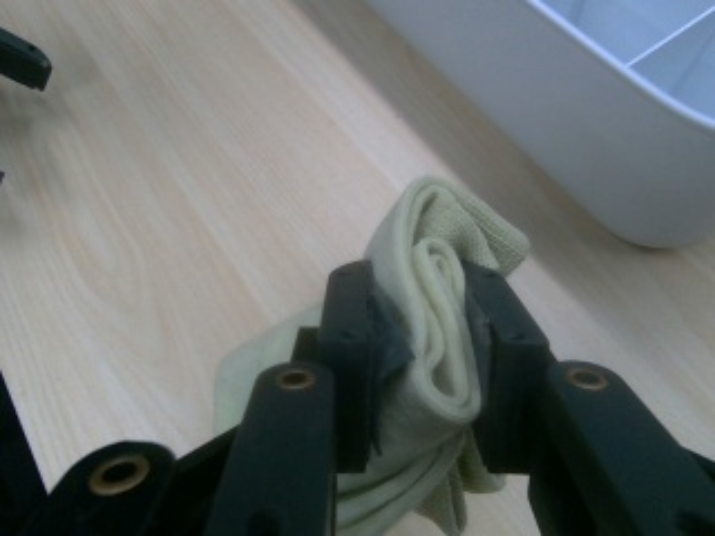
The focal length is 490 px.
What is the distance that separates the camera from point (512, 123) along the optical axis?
216mm

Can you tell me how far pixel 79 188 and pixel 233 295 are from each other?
10.7 centimetres

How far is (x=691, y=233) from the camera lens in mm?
181

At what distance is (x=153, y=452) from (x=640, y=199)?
18.2 centimetres

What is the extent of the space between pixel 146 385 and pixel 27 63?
0.177 meters

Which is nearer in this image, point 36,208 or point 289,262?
point 289,262

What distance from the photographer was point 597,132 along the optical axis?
0.566 ft

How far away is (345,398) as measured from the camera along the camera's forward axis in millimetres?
75

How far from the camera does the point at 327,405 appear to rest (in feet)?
0.210

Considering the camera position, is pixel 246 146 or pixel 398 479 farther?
pixel 246 146

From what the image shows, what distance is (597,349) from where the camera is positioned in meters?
0.186

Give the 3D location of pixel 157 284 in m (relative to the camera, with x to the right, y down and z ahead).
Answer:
(-0.091, 0.008, 0.221)

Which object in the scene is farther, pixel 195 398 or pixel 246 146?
pixel 246 146

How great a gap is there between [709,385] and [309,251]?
0.165 m

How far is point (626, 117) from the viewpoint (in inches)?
6.14

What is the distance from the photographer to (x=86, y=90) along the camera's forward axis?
0.891 feet

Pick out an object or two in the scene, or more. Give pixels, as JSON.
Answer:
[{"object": "folded pale yellow cloth", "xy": [441, 278]}]

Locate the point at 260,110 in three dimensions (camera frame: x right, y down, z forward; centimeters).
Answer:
(-5.0, -8.1, 24.9)
